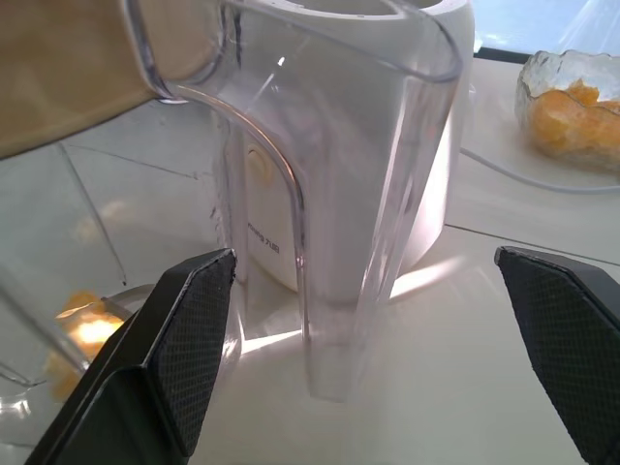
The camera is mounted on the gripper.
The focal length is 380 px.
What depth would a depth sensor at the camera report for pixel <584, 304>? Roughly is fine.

The estimated depth of pixel <584, 304> from the camera is 3 inches.

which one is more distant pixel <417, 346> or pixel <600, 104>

Between pixel <600, 104> and pixel <417, 346>, the one that lies farther from the camera is pixel <600, 104>.

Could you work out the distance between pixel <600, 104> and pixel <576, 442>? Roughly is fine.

The real-world distance between pixel <600, 104> and pixel <576, 442> is approximately 16 inches.

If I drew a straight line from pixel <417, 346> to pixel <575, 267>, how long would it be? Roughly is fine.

distance from pixel <417, 346> to pixel <575, 267> is roughly 6 inches

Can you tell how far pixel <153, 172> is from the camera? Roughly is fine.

The camera is separated from pixel <153, 172> by 12 inches.

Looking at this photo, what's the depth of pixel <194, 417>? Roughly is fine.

The estimated depth of pixel <194, 417> from the camera is 3 inches.

